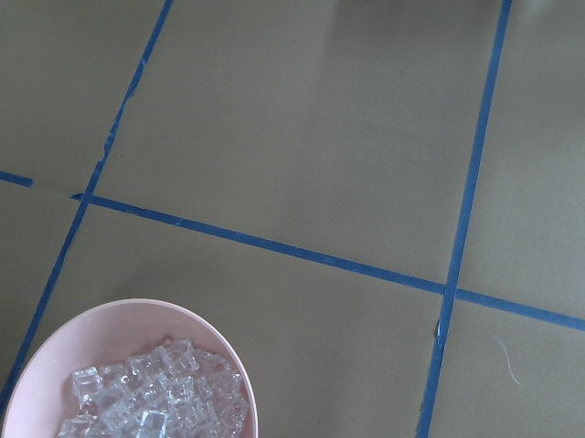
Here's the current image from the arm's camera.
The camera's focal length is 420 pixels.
- Which one's nearer, the surface at (334,38) or the surface at (420,392)?
- the surface at (420,392)
- Check: the surface at (6,223) nearer than 40 inches to camera?
- yes
- Give the depth of the surface at (59,20) relative to the camera. Give it in inches.
- 21.4 inches
- What is the direct line distance between the surface at (358,76) and the surface at (59,20) (inches)?
- 15.5 inches
